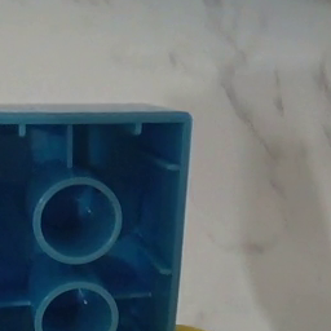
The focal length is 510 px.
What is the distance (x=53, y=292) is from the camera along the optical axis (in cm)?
8.4

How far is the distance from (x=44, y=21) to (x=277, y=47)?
8.1 centimetres

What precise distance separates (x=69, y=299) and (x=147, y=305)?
0.051 feet

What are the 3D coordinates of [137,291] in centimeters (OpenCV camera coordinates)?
(-0.5, 2.3, 9.2)

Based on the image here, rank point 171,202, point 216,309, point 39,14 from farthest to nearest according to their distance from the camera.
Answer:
point 216,309, point 39,14, point 171,202

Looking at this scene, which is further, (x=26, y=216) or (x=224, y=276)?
(x=224, y=276)

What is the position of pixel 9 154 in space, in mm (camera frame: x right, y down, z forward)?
(-28, -2, 88)

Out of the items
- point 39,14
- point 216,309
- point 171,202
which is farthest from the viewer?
point 216,309

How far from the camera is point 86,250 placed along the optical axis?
0.282 ft

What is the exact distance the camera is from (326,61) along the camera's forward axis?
7.64 inches

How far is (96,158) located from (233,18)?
10.4 cm

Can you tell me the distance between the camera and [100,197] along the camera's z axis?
9.0cm

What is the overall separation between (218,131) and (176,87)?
21 millimetres

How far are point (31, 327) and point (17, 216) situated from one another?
0.070ft

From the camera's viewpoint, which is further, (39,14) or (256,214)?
(256,214)

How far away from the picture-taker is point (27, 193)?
88 millimetres

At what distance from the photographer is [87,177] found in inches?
3.32

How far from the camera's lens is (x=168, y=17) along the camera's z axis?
172 mm

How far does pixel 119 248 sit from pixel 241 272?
0.095 m

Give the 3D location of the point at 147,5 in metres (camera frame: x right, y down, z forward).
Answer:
(-0.006, -0.052, 0.170)

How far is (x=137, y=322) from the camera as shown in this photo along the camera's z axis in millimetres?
96

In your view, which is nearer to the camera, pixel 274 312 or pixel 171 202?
pixel 171 202

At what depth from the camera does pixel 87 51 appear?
16.2 centimetres
